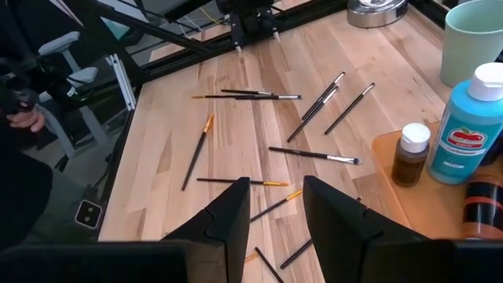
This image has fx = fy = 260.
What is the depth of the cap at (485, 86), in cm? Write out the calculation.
Actual size ≈ 3.2 cm
Opposite edges: (485, 64), (485, 101)
Apparent size = 101 − 64 = 37 px
Depth = focal length × actual size ÷ apparent size = 260 × 3.2 ÷ 37 = 22.5 cm
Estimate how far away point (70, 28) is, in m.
1.630
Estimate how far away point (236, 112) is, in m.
0.538
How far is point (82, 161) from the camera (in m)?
1.826
